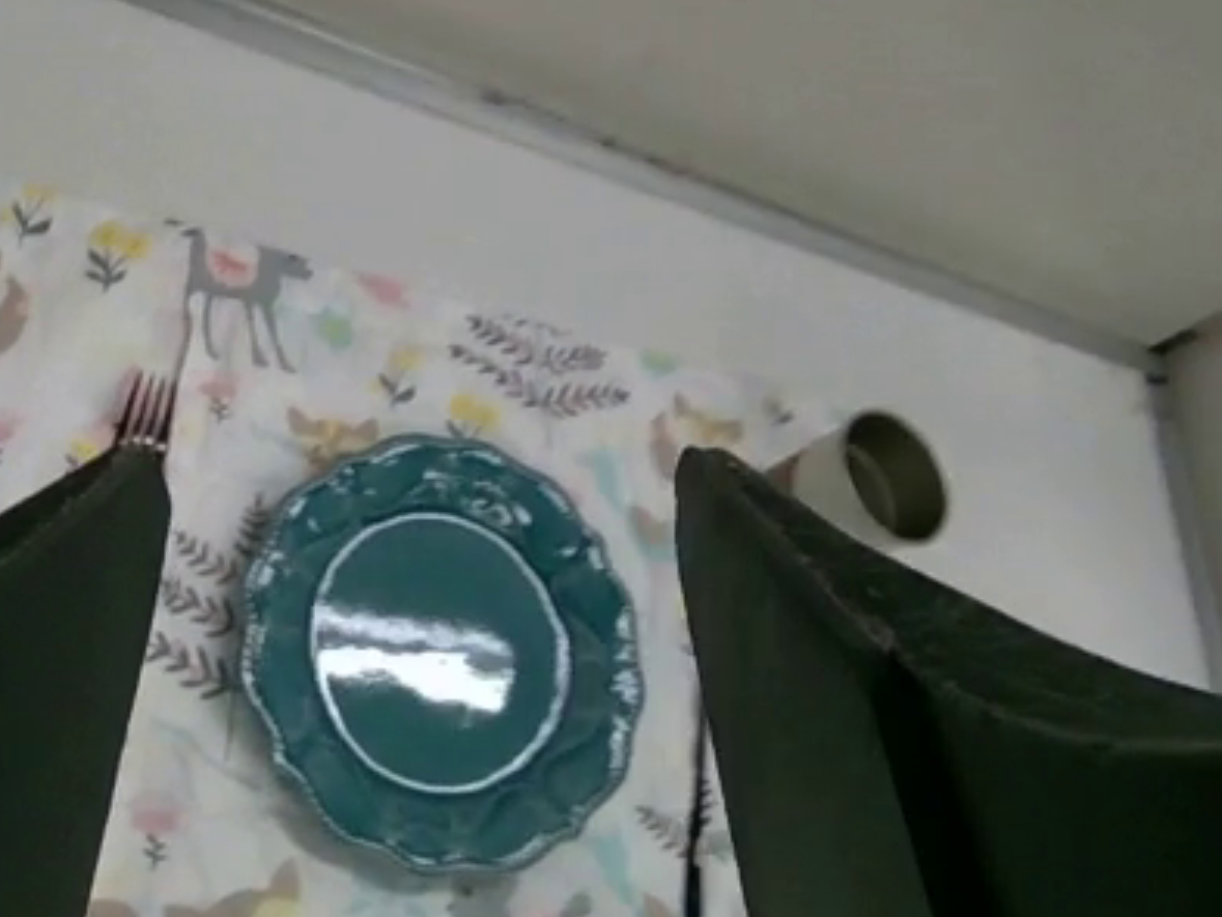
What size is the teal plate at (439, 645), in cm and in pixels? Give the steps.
Real span ≈ 19.7 cm
Edges: (349, 462), (534, 856)
Span in pixels = √((534 − 349)² + (856 − 462)²) = 435 px
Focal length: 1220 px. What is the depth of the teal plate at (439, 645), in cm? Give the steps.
Distance from the camera = focal length × real span / span in pixels = 1220 × 19.7 / 435 = 55.3 cm
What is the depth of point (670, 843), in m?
0.593
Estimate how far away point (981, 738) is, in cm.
6.3
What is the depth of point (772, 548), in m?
0.106
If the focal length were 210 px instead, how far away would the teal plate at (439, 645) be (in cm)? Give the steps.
Distance from the camera = focal length × real span / span in pixels = 210 × 19.7 / 435 = 9.5 cm
